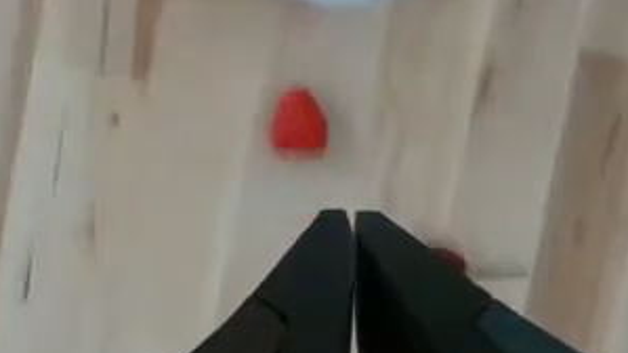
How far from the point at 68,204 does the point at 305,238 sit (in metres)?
0.189

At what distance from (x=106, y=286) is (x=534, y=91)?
0.638 ft

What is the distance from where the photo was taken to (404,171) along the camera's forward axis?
28.5 centimetres

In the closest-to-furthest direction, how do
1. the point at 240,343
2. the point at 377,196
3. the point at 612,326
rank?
the point at 240,343 < the point at 377,196 < the point at 612,326

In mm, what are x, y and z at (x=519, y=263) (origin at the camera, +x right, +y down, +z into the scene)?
(90, 38, 302)

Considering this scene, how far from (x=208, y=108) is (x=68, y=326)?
0.331 ft

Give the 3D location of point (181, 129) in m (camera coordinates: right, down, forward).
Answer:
(-0.052, -0.019, 0.264)

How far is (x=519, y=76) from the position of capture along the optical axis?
28.9 cm

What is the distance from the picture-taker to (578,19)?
291 millimetres

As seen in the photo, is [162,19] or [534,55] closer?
[162,19]

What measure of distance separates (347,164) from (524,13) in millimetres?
99

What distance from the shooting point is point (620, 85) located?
300 mm

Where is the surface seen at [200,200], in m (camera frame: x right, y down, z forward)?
(-0.045, 0.009, 0.270)

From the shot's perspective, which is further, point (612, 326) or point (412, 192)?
point (612, 326)

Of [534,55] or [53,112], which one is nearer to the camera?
[53,112]

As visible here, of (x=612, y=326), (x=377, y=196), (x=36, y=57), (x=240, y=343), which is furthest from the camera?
(x=612, y=326)

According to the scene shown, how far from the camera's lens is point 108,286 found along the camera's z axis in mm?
268

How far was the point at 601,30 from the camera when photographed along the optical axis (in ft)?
0.964

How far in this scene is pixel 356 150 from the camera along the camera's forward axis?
0.279m

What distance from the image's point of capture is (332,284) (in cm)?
7.9

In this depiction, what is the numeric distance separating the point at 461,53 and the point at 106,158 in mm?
150

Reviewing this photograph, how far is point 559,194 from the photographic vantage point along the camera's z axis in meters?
0.302
